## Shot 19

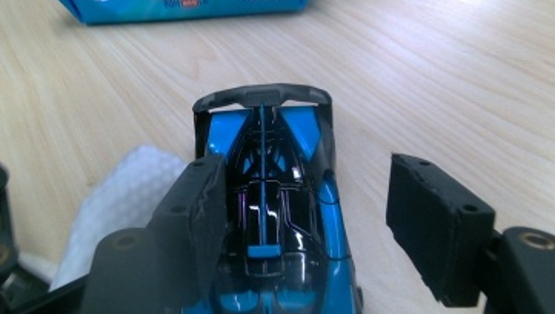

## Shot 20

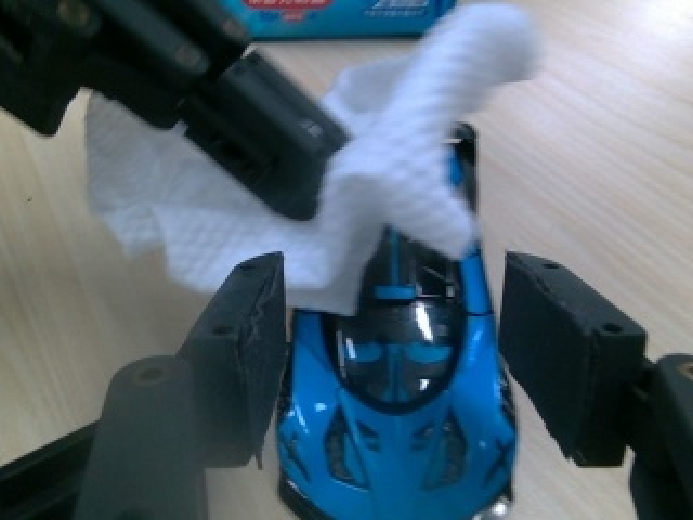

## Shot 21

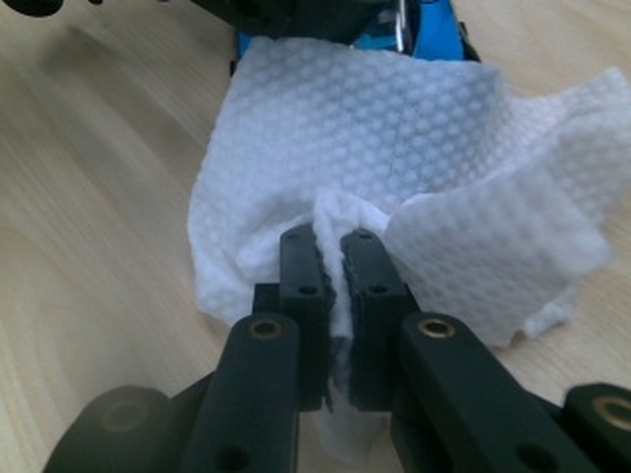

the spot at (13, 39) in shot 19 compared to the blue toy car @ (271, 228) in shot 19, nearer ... The blue toy car @ (271, 228) in shot 19.
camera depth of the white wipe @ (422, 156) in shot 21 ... 99 millimeters.
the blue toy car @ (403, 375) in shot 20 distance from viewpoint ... 133 millimeters.
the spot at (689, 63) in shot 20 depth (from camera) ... 262 millimeters.
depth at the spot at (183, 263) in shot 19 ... 68 millimeters.
